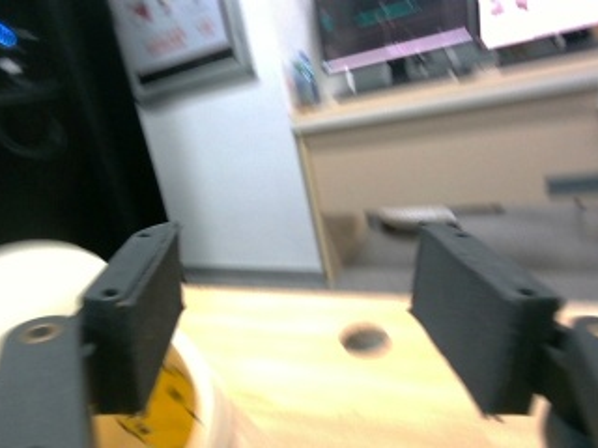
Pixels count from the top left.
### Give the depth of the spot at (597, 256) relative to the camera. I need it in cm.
150.9

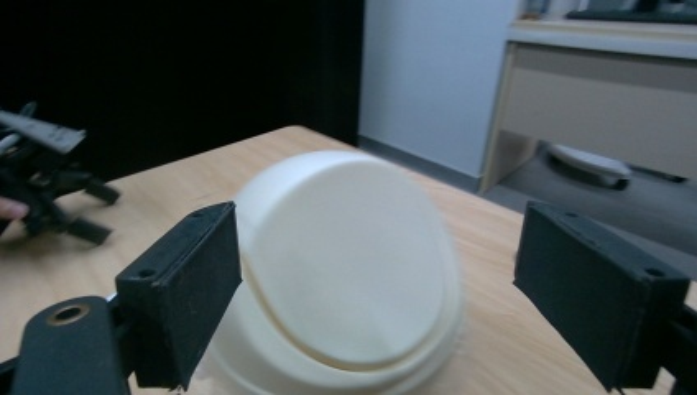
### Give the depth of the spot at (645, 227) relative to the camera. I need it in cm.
136.3

